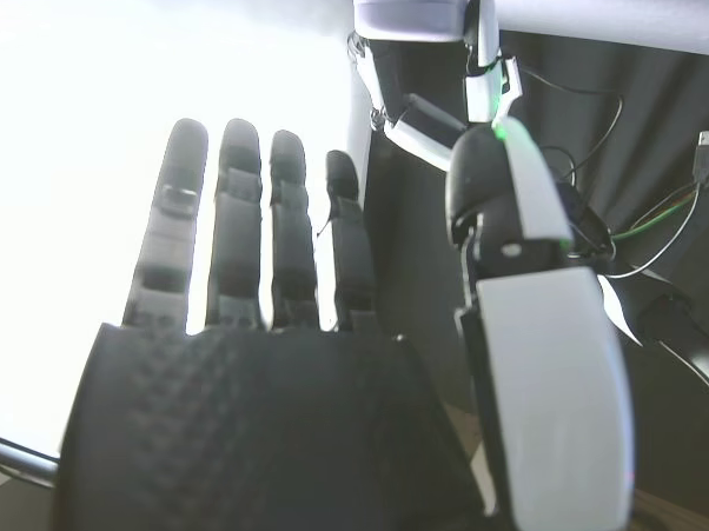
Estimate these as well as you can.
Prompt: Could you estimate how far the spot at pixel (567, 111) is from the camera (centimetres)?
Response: Roughly 88.2 centimetres.

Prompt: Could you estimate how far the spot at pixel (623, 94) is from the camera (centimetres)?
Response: Roughly 81.8 centimetres.

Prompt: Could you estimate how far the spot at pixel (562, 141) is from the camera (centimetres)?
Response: Roughly 91.4 centimetres.

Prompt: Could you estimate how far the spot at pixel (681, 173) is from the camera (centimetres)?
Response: Roughly 83.2 centimetres.

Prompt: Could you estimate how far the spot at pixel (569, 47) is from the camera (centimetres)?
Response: Roughly 82.9 centimetres.

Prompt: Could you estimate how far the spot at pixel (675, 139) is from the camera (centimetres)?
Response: Roughly 81.0 centimetres.

